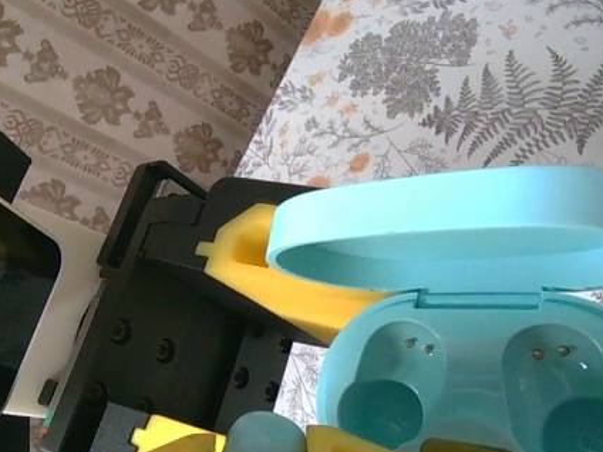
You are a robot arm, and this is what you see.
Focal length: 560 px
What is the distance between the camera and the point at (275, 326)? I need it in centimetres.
15.9 centimetres.
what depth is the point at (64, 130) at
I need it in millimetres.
603 millimetres.
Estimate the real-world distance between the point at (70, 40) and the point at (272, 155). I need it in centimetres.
25.0 centimetres.
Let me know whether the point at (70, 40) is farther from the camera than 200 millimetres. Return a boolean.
True
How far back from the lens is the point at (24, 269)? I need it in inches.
4.2 inches.
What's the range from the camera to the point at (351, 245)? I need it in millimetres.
89 millimetres.
